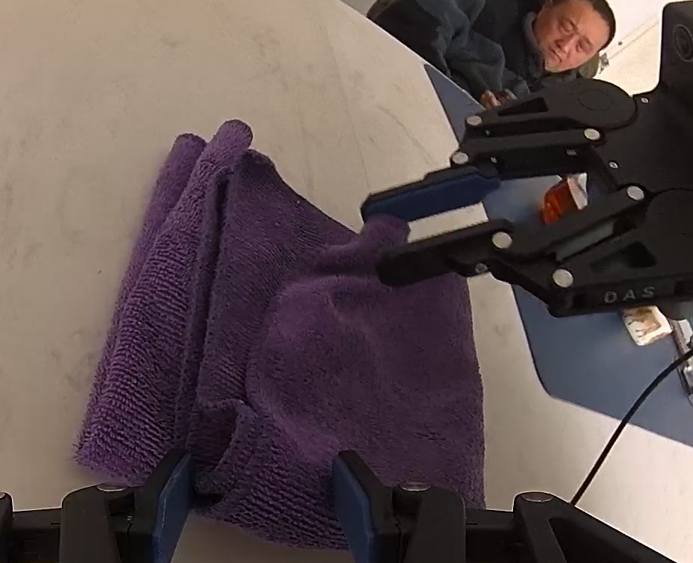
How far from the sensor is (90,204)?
187 mm

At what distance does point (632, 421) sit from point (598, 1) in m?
1.041

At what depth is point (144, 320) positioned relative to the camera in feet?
0.557

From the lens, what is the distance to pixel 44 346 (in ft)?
0.483

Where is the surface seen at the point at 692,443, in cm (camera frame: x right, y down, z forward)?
(53.2, 22.3, 70.5)

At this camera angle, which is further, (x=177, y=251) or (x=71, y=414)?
(x=177, y=251)

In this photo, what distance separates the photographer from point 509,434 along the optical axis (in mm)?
313

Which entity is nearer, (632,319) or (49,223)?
(49,223)

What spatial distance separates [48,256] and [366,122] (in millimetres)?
266

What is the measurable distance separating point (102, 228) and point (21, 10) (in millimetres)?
126

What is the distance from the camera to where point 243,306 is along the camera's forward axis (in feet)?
0.649

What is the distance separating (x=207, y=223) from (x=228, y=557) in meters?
0.116

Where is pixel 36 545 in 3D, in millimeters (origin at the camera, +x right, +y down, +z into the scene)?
(-53, 45, 78)

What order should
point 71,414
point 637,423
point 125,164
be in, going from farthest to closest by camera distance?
point 637,423 → point 125,164 → point 71,414

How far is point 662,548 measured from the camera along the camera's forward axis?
0.439 metres

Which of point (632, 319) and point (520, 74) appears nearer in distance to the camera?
point (632, 319)

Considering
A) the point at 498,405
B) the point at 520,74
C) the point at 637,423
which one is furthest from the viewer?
the point at 520,74

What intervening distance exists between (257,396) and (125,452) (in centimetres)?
4.8

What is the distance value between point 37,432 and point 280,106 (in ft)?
0.770

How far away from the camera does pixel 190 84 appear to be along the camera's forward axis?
0.264m

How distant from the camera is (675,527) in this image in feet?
1.627

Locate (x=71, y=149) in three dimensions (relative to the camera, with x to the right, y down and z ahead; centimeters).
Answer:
(-10.2, -5.2, 19.1)

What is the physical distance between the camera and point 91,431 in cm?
14.1
